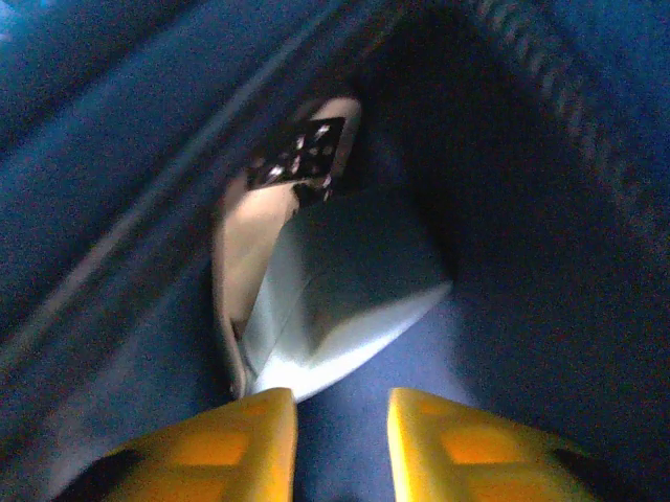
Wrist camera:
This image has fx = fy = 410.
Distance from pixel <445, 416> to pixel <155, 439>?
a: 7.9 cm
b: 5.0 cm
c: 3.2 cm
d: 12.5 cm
b
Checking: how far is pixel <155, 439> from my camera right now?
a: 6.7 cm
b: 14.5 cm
a
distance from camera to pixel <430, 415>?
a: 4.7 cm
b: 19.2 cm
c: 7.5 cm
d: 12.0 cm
c
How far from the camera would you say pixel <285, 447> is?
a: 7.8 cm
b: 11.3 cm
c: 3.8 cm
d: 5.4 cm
a
